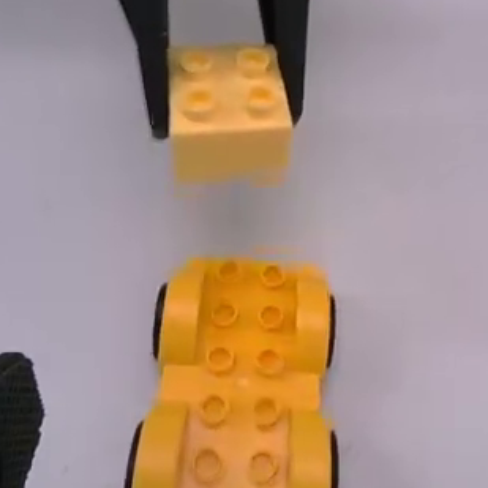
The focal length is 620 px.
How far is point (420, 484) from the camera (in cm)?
20.8
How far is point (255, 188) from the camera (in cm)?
27.6
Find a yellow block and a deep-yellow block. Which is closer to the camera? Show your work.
Yellow block: at (231, 127), depth ≈ 15.9 cm
Deep-yellow block: at (236, 450), depth ≈ 18.6 cm
Depths: 15.9 < 18.6
Closer: yellow block
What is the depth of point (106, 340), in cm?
22.3
